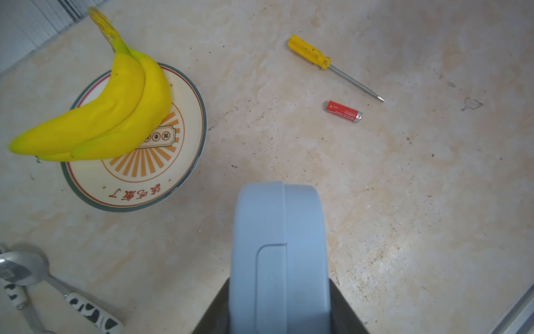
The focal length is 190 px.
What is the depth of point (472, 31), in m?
0.281
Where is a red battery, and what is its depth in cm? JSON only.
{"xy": [338, 109], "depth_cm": 25.0}
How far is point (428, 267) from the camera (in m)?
0.222
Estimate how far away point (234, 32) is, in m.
0.294
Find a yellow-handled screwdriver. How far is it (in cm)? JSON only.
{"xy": [303, 49], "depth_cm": 26.6}
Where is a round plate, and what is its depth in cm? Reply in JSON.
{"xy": [125, 183], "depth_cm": 24.0}
